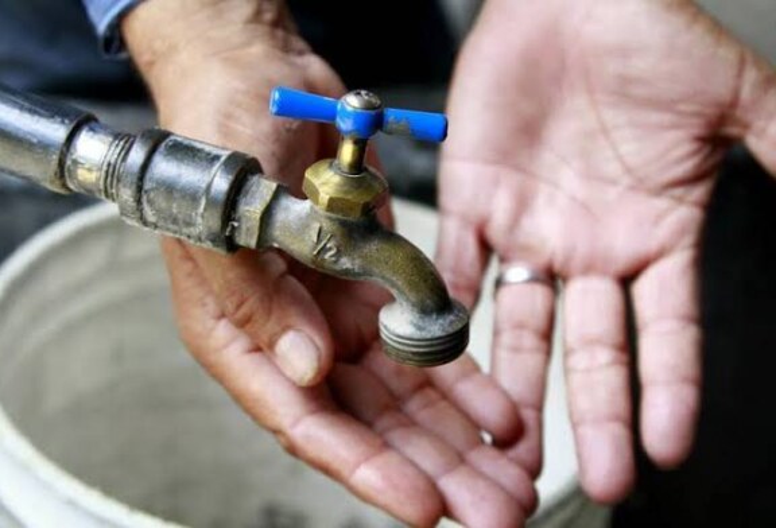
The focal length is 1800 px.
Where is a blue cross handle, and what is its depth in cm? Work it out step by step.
Location: (359, 115)
Edges: (270, 100), (446, 129)
Size in pixels = sqrt((446 - 270)^2 + (129 - 100)^2) = 178 px
Real size: about 5.0 cm
Depth = focal length * real size / size in pixels = 1800 * 5.0 / 178 = 50.6 cm
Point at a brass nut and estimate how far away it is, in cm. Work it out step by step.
Location: (344, 190)
Edges: (303, 182), (384, 197)
Size in pixels = sqrt((384 - 303)^2 + (197 - 182)^2) = 82 px
Real size: about 2.3 cm
Depth = focal length * real size / size in pixels = 1800 * 2.3 / 82 = 50.5 cm
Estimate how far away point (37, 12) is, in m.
0.845
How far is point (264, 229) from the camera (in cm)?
52.6
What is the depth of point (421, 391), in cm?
64.3
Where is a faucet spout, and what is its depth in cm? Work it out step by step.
Location: (372, 261)
Edges: (248, 186), (466, 342)
Size in pixels = sqrt((466 - 248)^2 + (342 - 186)^2) = 268 px
Real size: about 7.8 cm
Depth = focal length * real size / size in pixels = 1800 * 7.8 / 268 = 52.4 cm
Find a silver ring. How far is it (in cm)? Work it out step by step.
Location: (523, 275)
Edges: (497, 275), (554, 278)
Size in pixels = sqrt((554 - 497)^2 + (278 - 275)^2) = 57 px
Real size: about 2.2 cm
Depth = focal length * real size / size in pixels = 1800 * 2.2 / 57 = 69.5 cm
